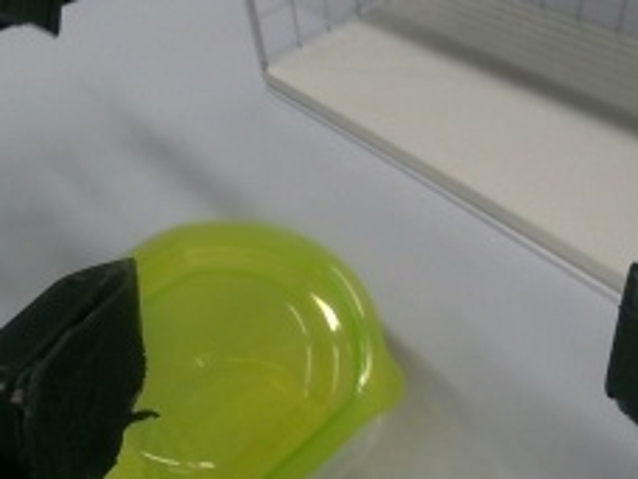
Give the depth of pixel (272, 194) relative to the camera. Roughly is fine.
0.31 meters
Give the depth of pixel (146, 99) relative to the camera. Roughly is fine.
0.39 meters
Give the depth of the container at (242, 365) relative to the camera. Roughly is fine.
0.18 meters
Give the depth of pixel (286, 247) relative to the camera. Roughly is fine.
0.20 meters
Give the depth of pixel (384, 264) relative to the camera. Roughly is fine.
0.27 meters
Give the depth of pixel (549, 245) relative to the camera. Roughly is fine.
0.26 meters
